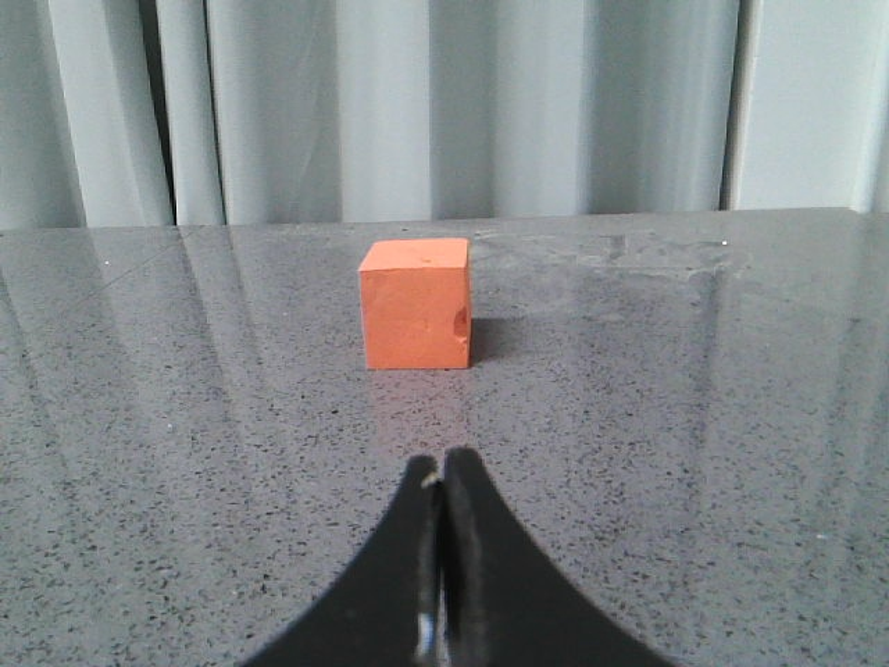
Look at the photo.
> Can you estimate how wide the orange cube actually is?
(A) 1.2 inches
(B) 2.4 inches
B
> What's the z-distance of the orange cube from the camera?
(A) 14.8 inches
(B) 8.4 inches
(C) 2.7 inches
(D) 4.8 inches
A
